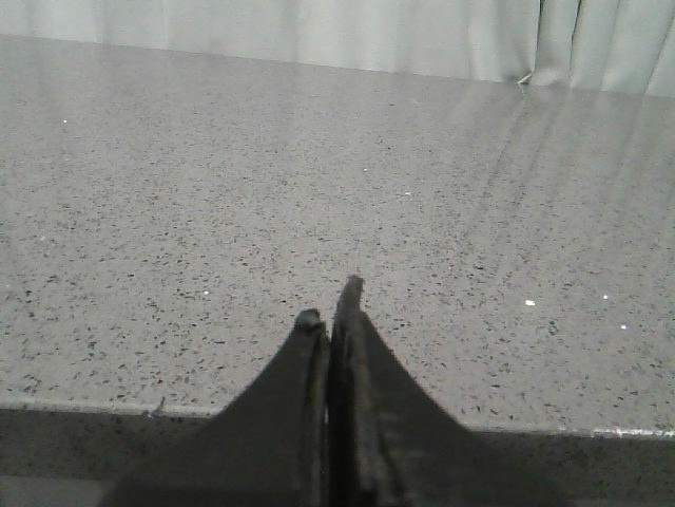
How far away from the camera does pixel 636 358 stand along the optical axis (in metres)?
0.233

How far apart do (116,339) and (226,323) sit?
1.73 inches

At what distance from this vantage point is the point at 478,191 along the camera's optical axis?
1.267ft

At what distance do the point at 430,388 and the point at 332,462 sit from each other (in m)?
0.119

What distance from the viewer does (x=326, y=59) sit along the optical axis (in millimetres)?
753

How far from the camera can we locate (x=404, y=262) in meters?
0.286

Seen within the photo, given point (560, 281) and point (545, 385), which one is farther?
point (560, 281)

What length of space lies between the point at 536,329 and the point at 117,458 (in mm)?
185

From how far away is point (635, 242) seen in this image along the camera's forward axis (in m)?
0.335

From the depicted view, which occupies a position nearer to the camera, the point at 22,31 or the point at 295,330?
the point at 295,330

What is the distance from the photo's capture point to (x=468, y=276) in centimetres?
28.0

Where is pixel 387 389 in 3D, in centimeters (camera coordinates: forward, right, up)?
(8.3, 0.8, -2.6)

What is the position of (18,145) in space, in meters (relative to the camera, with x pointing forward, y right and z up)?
(0.383, -0.235, 0.062)

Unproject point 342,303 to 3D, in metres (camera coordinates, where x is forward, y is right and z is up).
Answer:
(0.126, 0.001, -0.018)

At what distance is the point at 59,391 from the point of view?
18.7cm

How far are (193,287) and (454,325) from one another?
0.124 meters

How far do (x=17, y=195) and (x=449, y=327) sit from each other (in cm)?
26.4

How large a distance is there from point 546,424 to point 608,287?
12.0 cm

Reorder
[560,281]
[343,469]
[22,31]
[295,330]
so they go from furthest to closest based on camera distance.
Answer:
1. [22,31]
2. [560,281]
3. [295,330]
4. [343,469]

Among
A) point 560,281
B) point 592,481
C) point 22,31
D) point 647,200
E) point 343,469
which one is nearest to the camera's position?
point 343,469

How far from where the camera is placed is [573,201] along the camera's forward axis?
38.6 cm

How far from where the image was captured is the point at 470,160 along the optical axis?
1.474 ft

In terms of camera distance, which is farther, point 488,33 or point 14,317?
point 488,33
